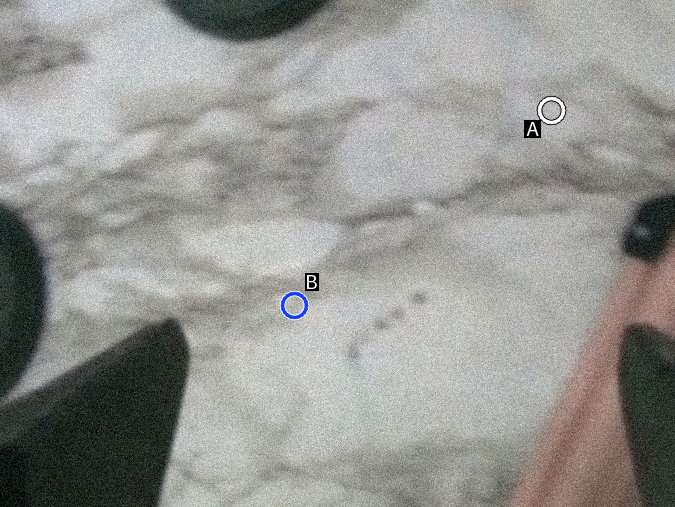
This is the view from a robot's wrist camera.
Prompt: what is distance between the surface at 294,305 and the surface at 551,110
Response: 5.2 inches

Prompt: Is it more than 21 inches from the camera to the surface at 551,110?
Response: no

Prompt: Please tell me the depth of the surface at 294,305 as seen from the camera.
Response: 13.9 inches

